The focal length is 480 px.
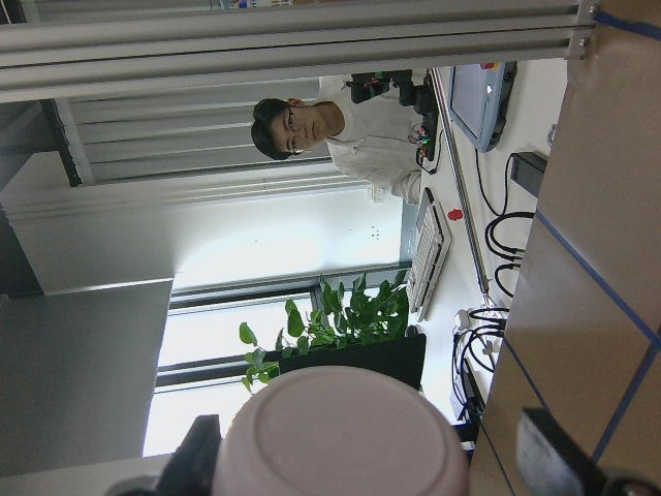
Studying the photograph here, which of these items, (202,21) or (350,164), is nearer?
(202,21)

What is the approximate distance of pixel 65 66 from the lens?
1.409 feet

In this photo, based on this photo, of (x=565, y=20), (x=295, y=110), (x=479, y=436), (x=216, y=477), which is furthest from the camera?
(x=295, y=110)

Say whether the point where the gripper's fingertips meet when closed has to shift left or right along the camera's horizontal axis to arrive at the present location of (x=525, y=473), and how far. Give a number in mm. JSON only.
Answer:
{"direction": "right", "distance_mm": 45}

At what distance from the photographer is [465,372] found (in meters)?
1.147

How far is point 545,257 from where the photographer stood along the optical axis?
2.065 ft

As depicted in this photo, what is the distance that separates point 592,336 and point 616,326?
0.152ft

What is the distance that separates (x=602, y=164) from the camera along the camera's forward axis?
49.8cm

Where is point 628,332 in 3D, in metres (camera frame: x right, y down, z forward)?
(0.303, 0.086, 0.491)

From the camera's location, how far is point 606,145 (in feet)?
1.600

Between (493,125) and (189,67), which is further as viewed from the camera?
(493,125)

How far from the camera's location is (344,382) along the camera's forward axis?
13.7cm

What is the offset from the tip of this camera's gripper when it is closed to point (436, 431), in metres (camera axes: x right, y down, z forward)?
(0.014, -0.012, -0.039)

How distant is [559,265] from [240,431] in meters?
0.566

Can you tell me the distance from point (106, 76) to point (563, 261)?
1.781ft

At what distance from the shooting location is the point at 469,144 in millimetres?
999

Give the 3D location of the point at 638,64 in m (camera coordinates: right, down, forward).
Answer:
(0.278, -0.166, 0.433)

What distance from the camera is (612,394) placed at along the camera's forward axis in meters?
0.525

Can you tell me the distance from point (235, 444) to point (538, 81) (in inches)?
29.89

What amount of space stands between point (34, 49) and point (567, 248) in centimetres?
59.5

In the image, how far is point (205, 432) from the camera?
0.132m

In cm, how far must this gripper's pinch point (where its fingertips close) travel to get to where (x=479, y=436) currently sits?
88.5

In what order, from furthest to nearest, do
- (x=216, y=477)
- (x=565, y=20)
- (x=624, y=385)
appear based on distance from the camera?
(x=624, y=385) > (x=565, y=20) > (x=216, y=477)

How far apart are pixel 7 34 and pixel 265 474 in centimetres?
46.6

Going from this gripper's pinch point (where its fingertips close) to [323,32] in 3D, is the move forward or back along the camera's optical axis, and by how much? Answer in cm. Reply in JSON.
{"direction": "forward", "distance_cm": 28.5}

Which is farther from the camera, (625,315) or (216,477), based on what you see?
(625,315)

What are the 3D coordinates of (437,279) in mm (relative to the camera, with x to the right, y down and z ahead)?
(287, 87, 1319)
